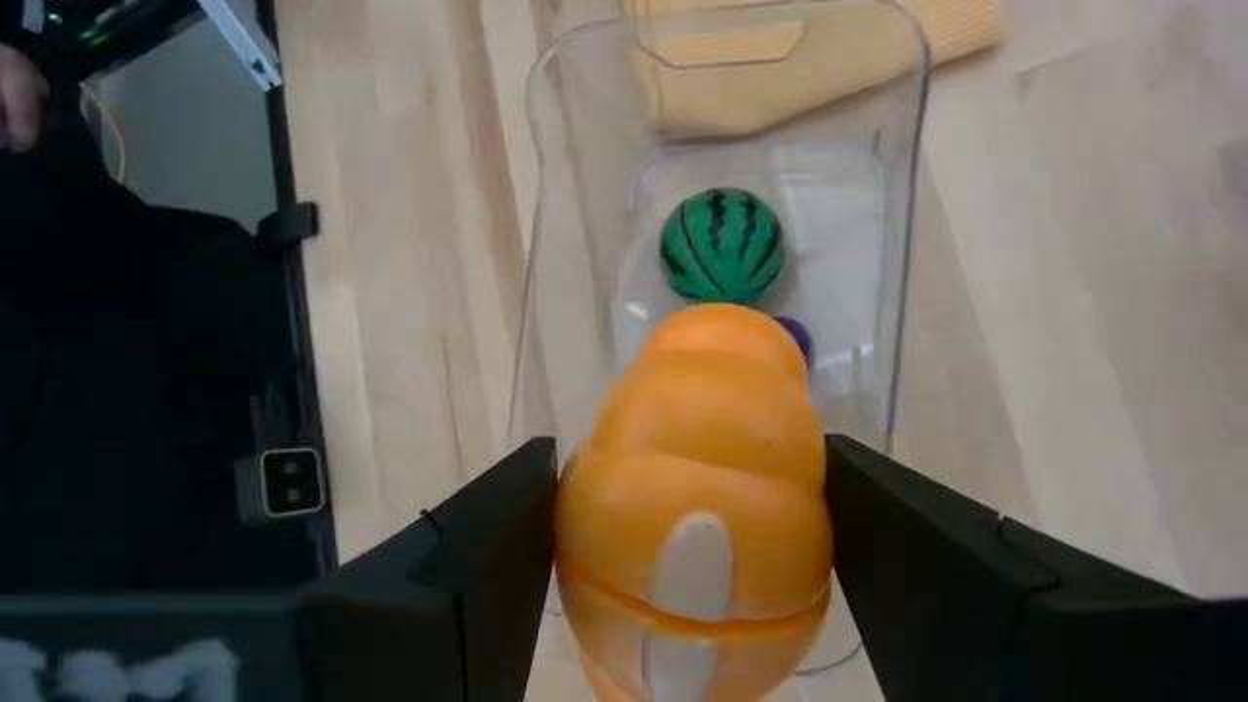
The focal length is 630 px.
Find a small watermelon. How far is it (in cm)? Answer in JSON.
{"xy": [722, 250], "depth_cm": 28.8}
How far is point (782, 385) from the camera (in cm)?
9.5
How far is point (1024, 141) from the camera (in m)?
0.301
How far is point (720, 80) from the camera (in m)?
0.343
